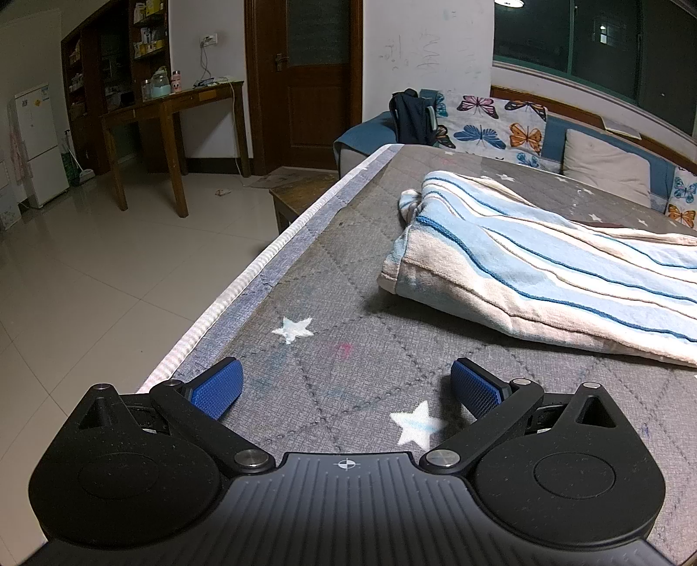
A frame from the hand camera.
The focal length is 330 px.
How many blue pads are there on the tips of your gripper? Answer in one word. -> Two
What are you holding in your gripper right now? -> I'm not holding anything; the gripper is open and empty.
Camera-to-striped cloth located at 545,270 range? -> It's roughly 22 centimeters from the lens.
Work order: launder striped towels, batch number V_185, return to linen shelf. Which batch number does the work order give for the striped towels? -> Batch number V_185
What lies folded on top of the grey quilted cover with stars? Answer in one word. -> Towel
